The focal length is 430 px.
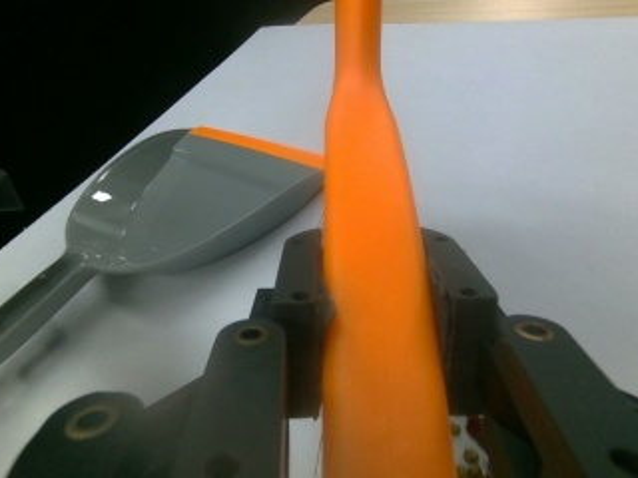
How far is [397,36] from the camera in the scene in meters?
0.369

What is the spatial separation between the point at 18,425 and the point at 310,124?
263 millimetres

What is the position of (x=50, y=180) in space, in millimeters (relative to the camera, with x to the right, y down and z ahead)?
(-390, -86, 634)

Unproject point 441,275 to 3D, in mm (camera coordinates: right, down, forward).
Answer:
(23, 7, 82)

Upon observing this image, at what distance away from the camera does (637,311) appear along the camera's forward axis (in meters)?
0.158

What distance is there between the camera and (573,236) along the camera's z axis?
0.188 metres

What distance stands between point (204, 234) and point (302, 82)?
0.173 m

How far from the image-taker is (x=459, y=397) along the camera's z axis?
0.078m

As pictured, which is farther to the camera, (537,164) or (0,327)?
(0,327)

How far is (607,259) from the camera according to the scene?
175 mm

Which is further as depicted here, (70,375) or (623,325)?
(70,375)

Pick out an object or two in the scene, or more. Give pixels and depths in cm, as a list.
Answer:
- brush [367, 249]: 8.5 cm

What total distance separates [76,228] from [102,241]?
0.060 feet

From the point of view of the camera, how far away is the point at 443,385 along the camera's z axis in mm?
75

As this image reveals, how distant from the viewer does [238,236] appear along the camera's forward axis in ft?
0.819

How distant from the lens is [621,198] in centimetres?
19.1

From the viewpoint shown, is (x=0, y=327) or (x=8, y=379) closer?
(x=0, y=327)

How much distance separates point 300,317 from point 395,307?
0.018 m
